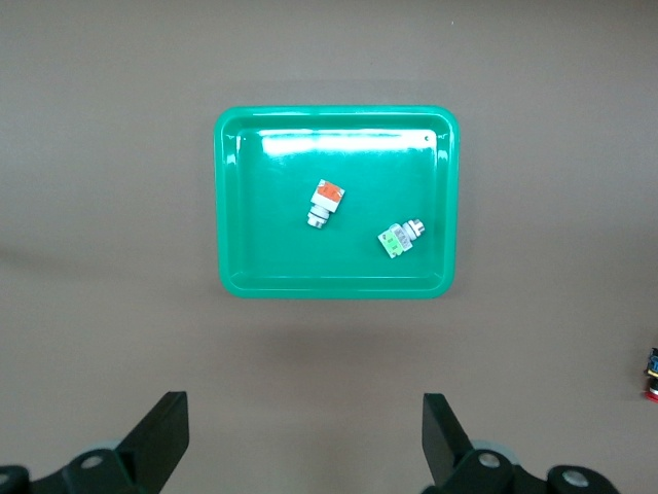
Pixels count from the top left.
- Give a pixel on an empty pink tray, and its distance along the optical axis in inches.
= Not in the image.
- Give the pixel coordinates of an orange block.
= (325,203)
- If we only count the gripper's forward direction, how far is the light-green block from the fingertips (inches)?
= 15.4
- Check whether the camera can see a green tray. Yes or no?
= Yes.
